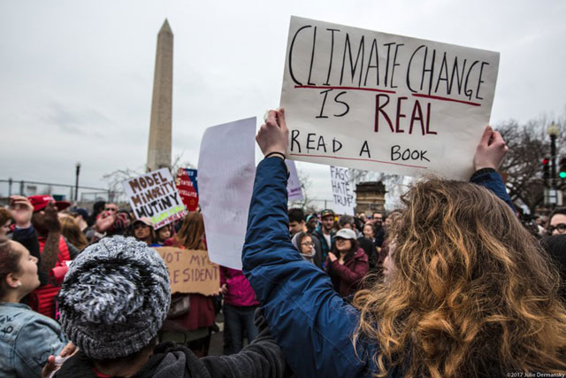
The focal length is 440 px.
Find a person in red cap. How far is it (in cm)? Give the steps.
Location: (49, 250)
Edge pixels: (48, 316), (49, 196)
Size in the image = sqrt((49 - 48)^2 + (316 - 196)^2) = 120 px
Real size: about 88.5 cm
Distance = focal length * real size / size in the image = 440 * 88.5 / 120 = 324.5 cm
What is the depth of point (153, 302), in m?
1.51
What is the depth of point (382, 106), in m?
2.15
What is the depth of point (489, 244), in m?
1.42
